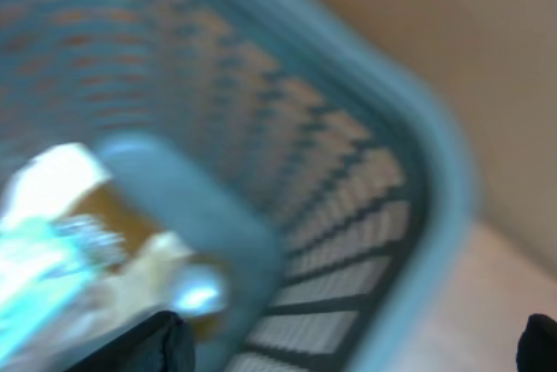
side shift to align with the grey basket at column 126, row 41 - left: 16 cm
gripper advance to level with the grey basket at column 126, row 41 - 27 cm
